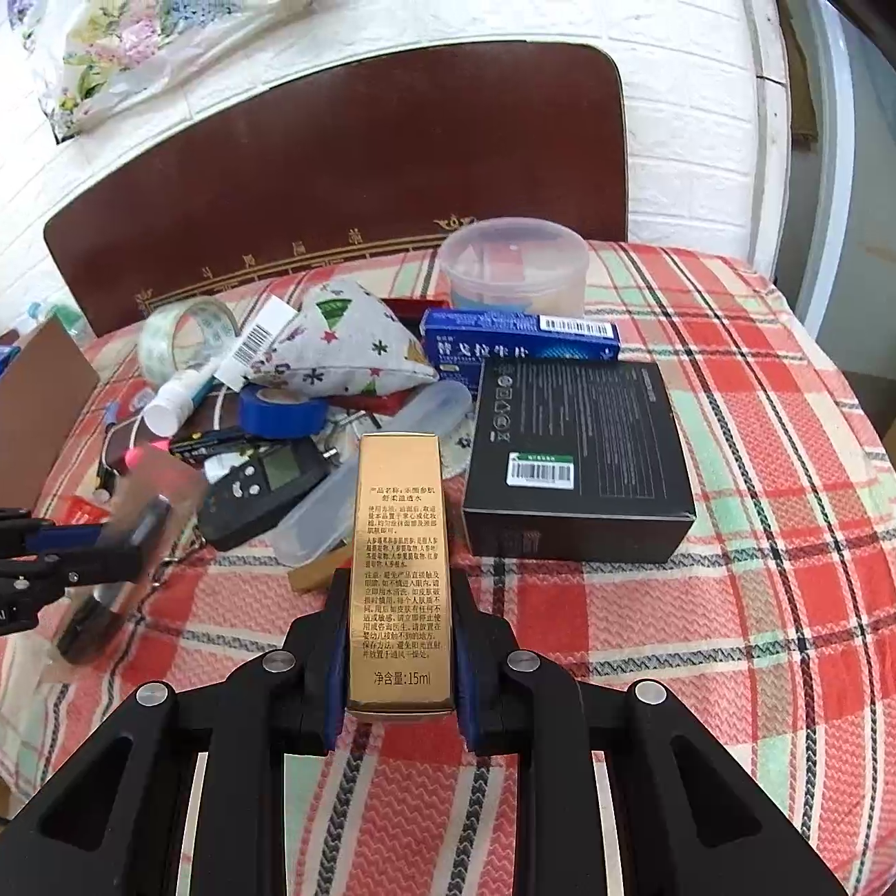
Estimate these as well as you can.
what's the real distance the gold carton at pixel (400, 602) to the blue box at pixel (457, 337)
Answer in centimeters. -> Just about 16.4 cm.
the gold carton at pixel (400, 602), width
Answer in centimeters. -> I'd say 2.3 cm.
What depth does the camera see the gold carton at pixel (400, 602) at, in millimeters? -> Depth: 96 mm.
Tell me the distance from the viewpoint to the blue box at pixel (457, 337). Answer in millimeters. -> Looks like 220 mm.
